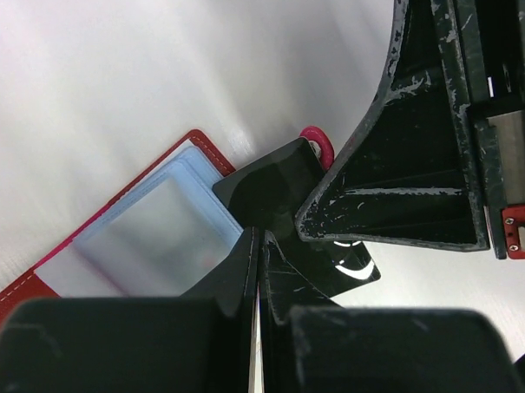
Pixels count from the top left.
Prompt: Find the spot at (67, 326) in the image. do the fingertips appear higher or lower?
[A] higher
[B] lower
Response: [A]

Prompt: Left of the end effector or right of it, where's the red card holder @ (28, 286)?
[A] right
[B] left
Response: [B]

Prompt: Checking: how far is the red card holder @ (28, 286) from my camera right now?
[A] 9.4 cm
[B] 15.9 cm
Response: [B]

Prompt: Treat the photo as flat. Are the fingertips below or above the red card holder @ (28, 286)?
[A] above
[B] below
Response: [A]

